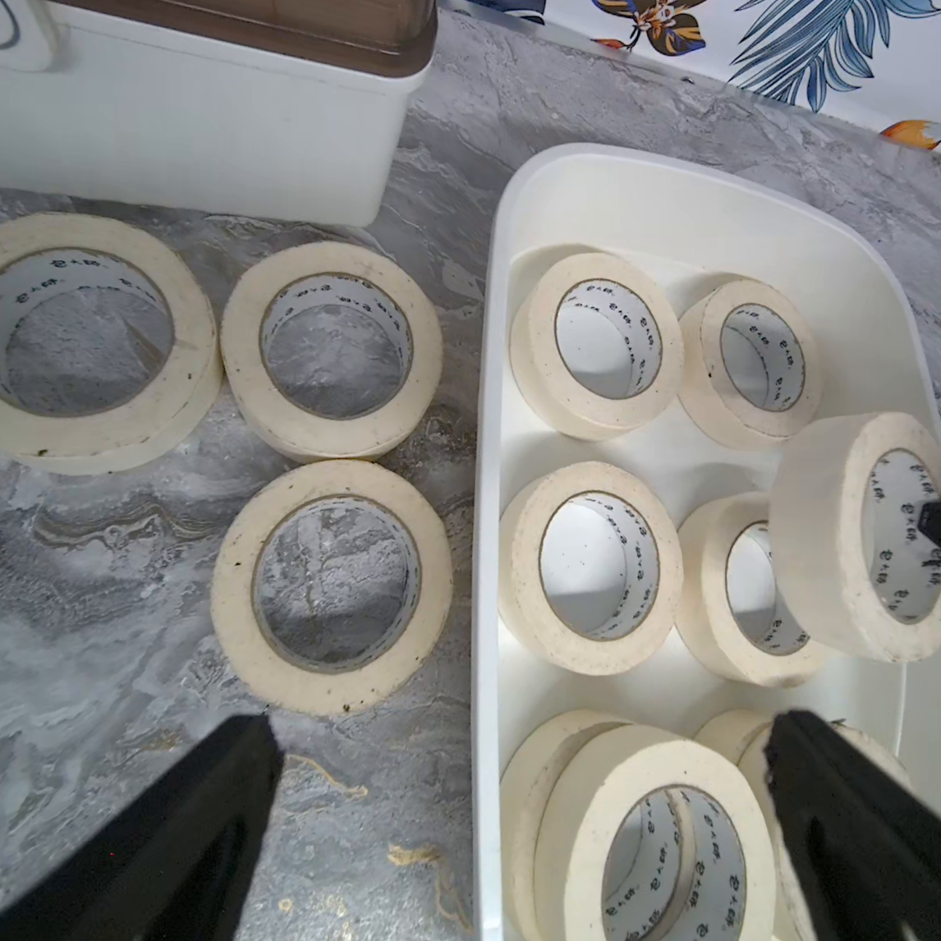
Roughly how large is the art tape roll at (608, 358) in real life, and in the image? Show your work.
Actual size ≈ 11.1 cm
Edge pixels: (544, 274), (645, 422)
Size in pixels = √((645 − 544)² + (422 − 274)²) = 179 px
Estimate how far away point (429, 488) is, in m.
0.336
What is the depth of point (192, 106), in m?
0.244
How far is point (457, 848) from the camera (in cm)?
29.4
